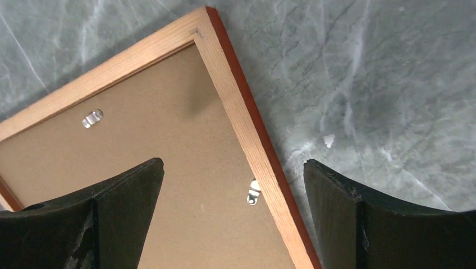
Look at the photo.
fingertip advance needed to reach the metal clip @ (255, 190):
0.6 centimetres
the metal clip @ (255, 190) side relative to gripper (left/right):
right
